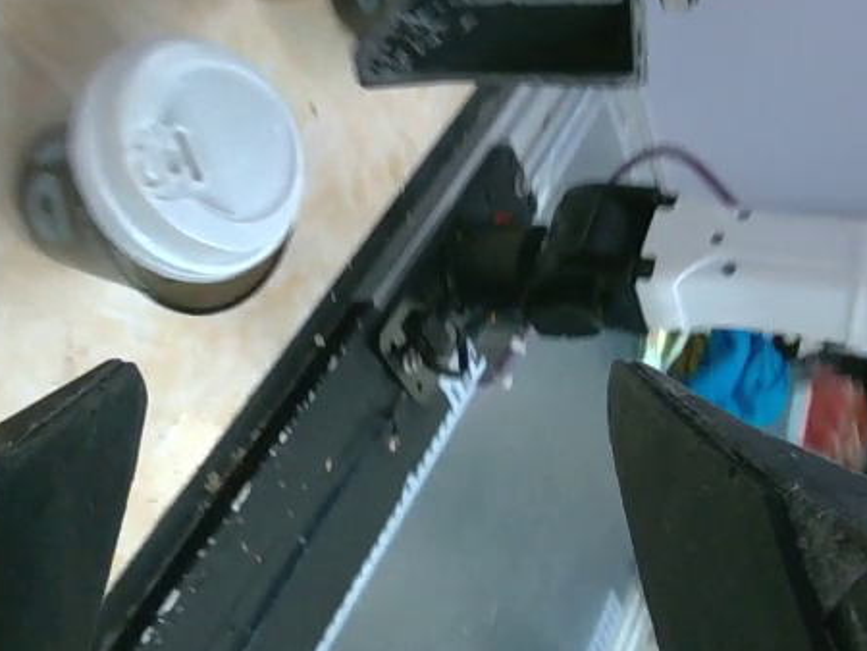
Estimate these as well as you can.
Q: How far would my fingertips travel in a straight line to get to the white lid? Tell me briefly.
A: Distance from the fingertips to the white lid: 16.7 centimeters.
